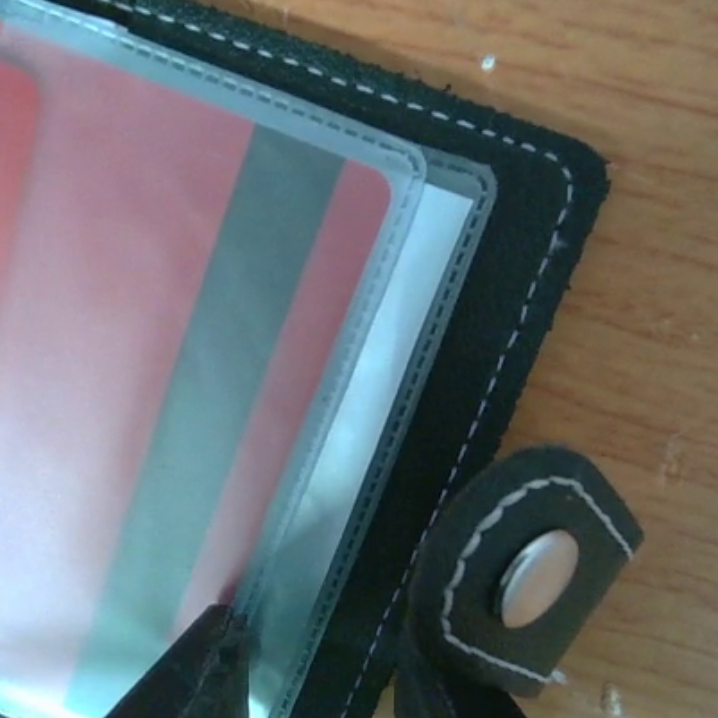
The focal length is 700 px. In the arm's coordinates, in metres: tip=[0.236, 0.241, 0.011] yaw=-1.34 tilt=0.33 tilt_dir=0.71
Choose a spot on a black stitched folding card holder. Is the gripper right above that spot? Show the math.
Black stitched folding card holder: pixel (174, 323)
Spot straight below the gripper: (330, 634)
Gap right in the image ≈ -0.019 m
Gap up in the image ≈ 0.042 m
Image right, in the arm's axes = (cos(yaw), sin(yaw)) = (cos(-1.34), sin(-1.34)) = (0.229, -0.973)
Image up, in the arm's axes = (-sin(yaw), cos(yaw)) = (0.973, 0.229)
Move = gap right × image right + gap up × image up = -0.019 × (0.229, -0.973) + 0.042 × (0.973, 0.229) = (0.037, 0.028) m
New position = tip + move = (0.236, 0.241) + (0.037, 0.028) = (0.273, 0.269) m
Length of the move = √(0.037² + 0.028²) = 0.046 m
Lined up (within 0.02 m)? 0.046 ≥ 0.02, so no
